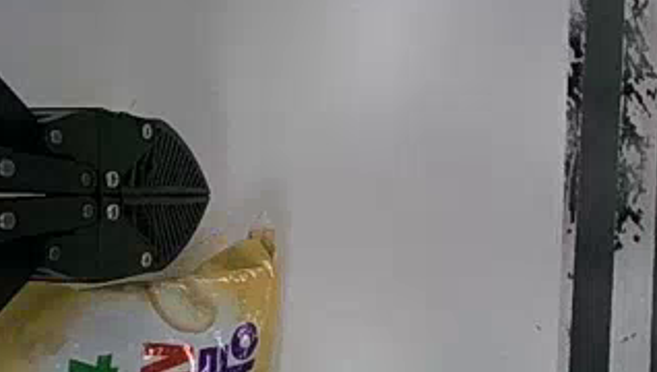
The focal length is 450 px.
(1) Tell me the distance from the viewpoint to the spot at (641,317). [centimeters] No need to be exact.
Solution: 210 centimeters
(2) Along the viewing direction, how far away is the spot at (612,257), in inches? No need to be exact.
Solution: 77 inches
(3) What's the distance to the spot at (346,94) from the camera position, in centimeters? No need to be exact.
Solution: 30 centimeters
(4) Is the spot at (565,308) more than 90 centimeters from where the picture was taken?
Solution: Yes
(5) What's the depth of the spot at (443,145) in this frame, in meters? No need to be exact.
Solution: 0.34 meters
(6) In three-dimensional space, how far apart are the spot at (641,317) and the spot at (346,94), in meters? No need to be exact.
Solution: 2.45 meters
